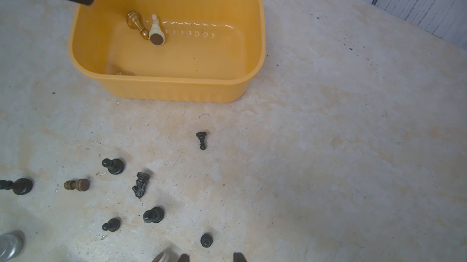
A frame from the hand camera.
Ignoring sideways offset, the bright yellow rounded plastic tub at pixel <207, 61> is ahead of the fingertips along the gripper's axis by 26 cm.
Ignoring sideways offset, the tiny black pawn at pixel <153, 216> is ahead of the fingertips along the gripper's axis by 9 cm.
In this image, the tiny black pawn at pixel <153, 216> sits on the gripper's left.
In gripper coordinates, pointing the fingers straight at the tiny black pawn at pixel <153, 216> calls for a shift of 7 cm to the left and 7 cm down.
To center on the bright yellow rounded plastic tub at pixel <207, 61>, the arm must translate left.
